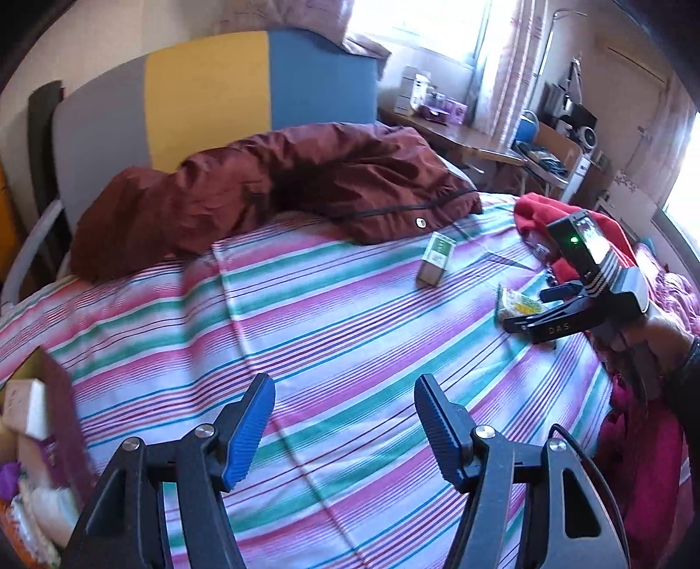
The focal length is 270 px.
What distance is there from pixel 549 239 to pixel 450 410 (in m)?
0.482

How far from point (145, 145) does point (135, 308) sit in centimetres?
65.2

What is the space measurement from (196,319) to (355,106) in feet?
2.811

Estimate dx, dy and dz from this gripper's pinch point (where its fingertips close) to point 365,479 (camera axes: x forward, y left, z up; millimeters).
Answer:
(39, -16, -93)

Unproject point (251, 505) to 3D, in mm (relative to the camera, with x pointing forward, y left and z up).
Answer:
(145, 66, -143)

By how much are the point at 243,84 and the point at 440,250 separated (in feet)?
2.428

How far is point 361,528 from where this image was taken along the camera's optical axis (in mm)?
143

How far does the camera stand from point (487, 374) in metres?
0.242

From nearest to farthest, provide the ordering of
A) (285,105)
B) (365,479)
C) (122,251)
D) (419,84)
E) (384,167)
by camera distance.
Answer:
(365,479), (122,251), (384,167), (285,105), (419,84)

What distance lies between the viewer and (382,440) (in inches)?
7.52

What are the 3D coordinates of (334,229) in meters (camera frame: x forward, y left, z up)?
(0.350, 0.012, 0.102)

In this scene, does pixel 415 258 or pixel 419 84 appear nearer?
pixel 415 258

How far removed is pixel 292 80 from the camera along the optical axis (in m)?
0.592

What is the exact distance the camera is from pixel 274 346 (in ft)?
0.761

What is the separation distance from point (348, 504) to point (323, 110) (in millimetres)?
939

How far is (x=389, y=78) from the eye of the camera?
0.840 metres

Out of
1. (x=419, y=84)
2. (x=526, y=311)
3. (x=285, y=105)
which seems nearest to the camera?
(x=526, y=311)

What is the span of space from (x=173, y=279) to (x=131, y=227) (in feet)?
0.279

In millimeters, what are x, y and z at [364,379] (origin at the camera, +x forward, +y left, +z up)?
(225, -17, -63)

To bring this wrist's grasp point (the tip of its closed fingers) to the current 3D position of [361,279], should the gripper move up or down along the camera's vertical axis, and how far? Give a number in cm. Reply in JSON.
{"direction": "up", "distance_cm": 6.5}

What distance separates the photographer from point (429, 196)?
1.269 feet

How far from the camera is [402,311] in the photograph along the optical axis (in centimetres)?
28.0

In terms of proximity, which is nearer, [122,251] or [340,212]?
[122,251]

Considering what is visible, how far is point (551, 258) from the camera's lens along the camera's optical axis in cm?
38.4

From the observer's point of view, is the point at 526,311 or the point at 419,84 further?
the point at 419,84

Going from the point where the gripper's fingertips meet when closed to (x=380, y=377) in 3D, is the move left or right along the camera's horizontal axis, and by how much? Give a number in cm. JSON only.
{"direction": "right", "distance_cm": 3.2}

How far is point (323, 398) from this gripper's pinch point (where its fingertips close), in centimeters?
9.0
